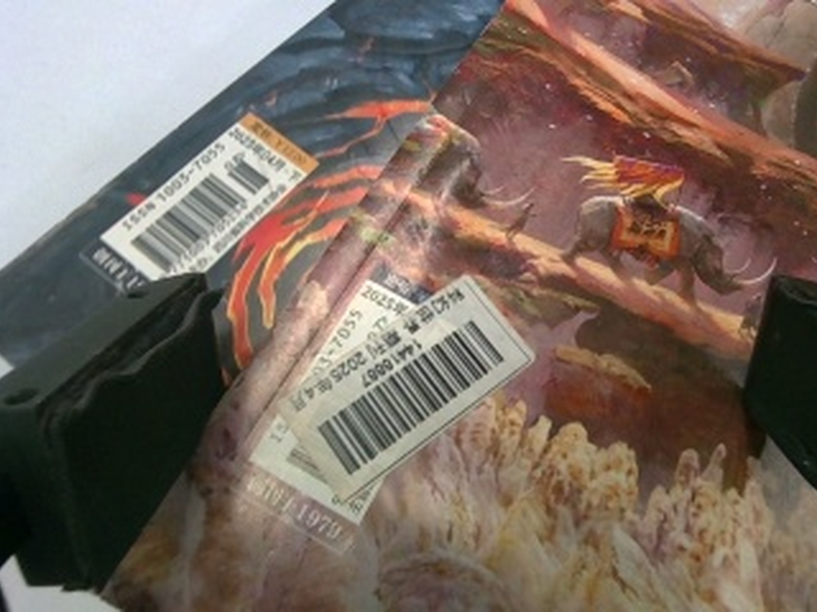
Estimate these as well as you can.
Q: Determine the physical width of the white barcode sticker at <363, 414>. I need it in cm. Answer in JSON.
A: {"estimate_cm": 1.8}
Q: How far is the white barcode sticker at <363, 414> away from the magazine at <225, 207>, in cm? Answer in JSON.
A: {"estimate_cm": 5.2}
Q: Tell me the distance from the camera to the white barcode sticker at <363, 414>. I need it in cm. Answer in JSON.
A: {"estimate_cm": 8.6}
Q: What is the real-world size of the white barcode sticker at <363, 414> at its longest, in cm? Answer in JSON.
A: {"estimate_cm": 3.7}
